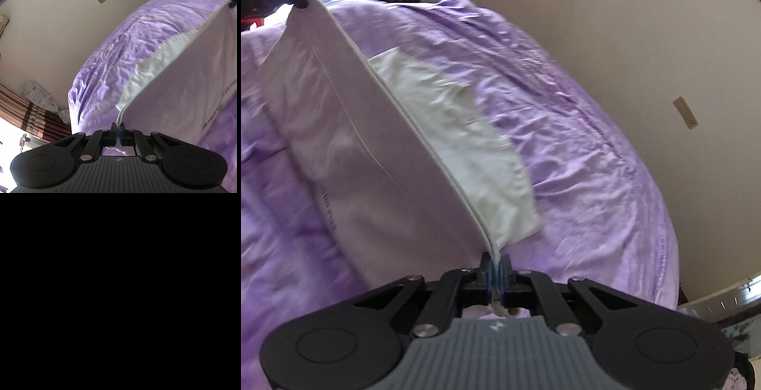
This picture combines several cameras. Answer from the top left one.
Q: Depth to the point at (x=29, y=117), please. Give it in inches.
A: The point at (x=29, y=117) is at a depth of 43.7 inches.
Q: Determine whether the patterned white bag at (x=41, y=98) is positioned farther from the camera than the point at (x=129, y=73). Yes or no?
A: Yes.
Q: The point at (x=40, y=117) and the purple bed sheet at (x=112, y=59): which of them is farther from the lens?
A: Of the two, the point at (x=40, y=117) and the purple bed sheet at (x=112, y=59), the farther is the point at (x=40, y=117).
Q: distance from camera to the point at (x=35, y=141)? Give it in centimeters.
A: The point at (x=35, y=141) is at a depth of 138.6 centimeters.
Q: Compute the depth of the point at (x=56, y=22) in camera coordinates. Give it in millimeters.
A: The camera is separated from the point at (x=56, y=22) by 1187 millimeters.
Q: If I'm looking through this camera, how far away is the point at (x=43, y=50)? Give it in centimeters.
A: Looking through the camera, the point at (x=43, y=50) is about 131.0 centimeters away.
